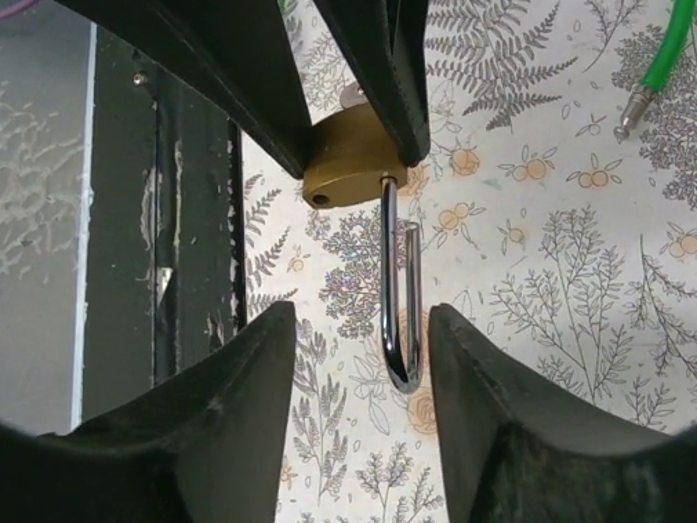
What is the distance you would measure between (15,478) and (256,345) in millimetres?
75

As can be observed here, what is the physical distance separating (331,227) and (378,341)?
8.2 centimetres

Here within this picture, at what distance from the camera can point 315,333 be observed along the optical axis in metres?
0.379

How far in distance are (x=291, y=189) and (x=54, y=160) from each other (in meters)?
0.211

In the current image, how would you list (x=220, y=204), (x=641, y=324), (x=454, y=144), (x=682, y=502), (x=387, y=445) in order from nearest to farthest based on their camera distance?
(x=682, y=502) < (x=641, y=324) < (x=387, y=445) < (x=454, y=144) < (x=220, y=204)

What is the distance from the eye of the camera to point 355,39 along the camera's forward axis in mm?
125

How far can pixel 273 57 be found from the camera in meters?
0.164

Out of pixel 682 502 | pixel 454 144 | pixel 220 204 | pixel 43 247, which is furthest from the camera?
pixel 43 247

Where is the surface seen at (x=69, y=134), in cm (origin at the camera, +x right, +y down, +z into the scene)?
(-22.4, -10.2, 48.0)

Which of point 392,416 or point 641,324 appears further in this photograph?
point 392,416

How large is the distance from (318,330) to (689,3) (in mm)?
298

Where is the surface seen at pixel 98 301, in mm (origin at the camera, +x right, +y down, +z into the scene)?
(-179, 28, 432)

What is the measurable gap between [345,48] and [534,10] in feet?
1.002

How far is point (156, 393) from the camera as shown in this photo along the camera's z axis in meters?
0.090

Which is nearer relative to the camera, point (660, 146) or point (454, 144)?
point (660, 146)

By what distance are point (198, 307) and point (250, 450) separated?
32.6 centimetres

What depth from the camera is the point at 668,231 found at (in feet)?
1.070

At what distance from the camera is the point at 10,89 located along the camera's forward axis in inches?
20.29

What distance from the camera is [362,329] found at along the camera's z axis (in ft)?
1.213

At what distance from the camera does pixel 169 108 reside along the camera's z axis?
1.495 ft

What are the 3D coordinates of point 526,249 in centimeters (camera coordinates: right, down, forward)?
(10.5, -0.7, 34.8)

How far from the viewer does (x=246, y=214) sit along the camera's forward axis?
16.31 inches

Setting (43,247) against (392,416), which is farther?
(43,247)
